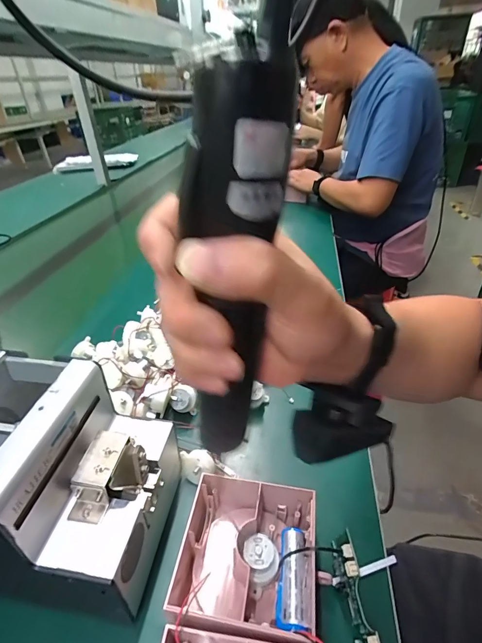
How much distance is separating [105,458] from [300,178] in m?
1.015

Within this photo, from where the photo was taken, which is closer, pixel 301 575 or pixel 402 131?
pixel 301 575

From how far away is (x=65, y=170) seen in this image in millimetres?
1626

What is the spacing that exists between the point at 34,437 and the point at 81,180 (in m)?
1.406

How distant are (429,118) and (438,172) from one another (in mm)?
144

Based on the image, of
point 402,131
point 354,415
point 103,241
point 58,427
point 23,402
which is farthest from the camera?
point 402,131

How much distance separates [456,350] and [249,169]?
0.890 feet

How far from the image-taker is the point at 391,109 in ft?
2.608

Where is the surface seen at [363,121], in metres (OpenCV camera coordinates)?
(0.299, -0.487, 0.856)

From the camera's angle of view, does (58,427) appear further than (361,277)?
No

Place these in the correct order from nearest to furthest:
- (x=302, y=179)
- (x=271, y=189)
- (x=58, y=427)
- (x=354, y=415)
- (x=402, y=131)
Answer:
(x=271, y=189) → (x=354, y=415) → (x=58, y=427) → (x=402, y=131) → (x=302, y=179)

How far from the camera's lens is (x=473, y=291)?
2191 millimetres

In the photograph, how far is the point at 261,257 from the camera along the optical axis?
12.9 centimetres

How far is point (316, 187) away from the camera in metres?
1.054

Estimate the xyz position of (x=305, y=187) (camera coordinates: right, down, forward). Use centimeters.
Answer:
(20.1, -41.6, 109.7)

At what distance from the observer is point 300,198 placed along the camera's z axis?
1.125 m

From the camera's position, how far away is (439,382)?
1.039 ft

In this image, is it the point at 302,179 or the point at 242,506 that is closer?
the point at 242,506

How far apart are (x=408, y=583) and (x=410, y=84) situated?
0.932 meters

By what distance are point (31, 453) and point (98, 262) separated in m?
0.585

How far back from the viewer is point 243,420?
0.221 meters

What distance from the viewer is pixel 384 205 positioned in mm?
903

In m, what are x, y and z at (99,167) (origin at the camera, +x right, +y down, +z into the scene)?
(-0.549, -0.598, 1.362)
